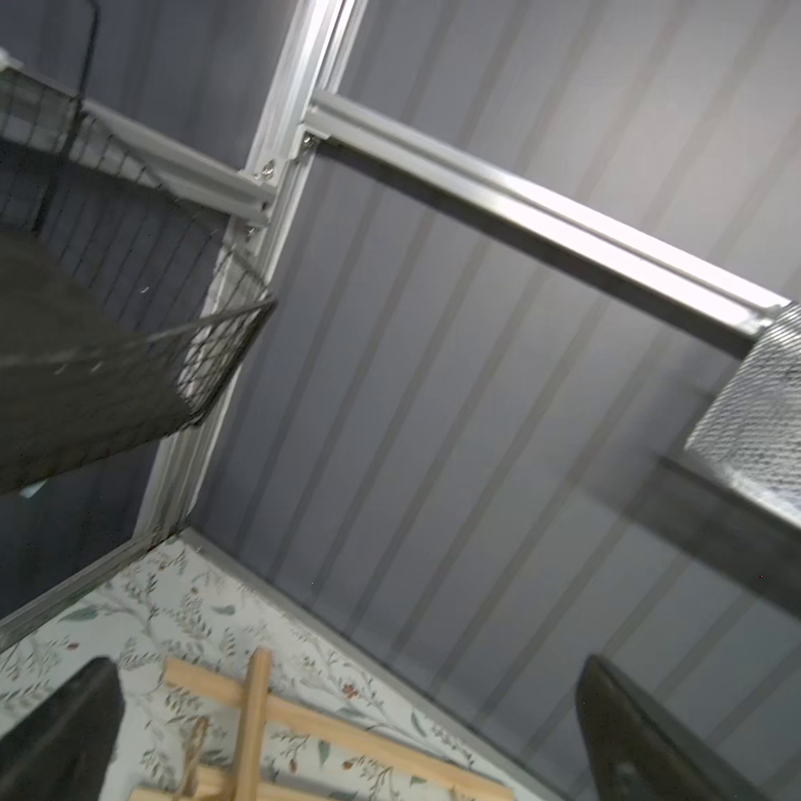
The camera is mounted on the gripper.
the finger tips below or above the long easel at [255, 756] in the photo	above
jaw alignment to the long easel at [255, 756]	left: 0.065 m / down: 0.272 m
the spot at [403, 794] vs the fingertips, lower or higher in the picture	lower
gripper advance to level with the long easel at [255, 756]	0.135 m
